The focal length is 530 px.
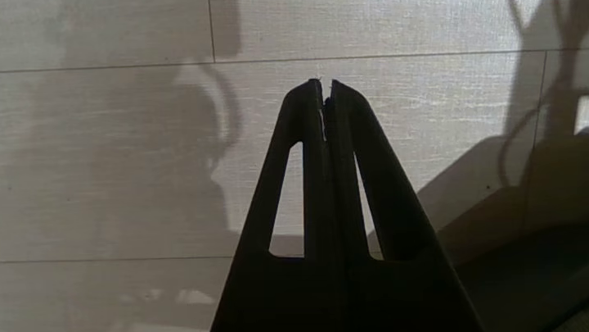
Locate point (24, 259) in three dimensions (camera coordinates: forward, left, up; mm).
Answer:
(540, 275, -94)

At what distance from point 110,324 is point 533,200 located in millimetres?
449

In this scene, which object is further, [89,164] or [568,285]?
[89,164]

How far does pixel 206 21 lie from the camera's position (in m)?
0.44

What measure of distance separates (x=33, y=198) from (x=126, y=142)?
114 mm

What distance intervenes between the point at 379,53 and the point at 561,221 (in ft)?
0.81

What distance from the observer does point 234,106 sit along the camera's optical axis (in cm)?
47.0

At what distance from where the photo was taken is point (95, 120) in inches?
18.67

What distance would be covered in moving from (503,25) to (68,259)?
0.47 metres

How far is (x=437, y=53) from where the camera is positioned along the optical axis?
452mm

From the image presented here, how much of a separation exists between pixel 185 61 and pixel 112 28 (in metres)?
0.07

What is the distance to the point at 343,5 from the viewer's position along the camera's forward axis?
1.420ft

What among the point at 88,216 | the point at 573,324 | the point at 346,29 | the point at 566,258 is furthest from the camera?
the point at 88,216

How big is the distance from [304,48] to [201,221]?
19.6cm

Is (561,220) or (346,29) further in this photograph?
(561,220)

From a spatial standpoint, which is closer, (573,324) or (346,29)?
(573,324)

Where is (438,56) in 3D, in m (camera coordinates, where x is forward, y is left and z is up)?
(0.453, -0.122, 0.094)

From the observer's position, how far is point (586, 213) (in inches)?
20.49

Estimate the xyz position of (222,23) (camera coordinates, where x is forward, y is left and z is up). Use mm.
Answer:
(438, 60, 120)

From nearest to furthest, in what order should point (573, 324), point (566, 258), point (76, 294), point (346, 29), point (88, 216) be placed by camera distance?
point (573, 324)
point (346, 29)
point (566, 258)
point (88, 216)
point (76, 294)

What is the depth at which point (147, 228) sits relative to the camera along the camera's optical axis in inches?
20.62

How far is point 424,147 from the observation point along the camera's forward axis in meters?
0.49

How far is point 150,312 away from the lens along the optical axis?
56.9 cm
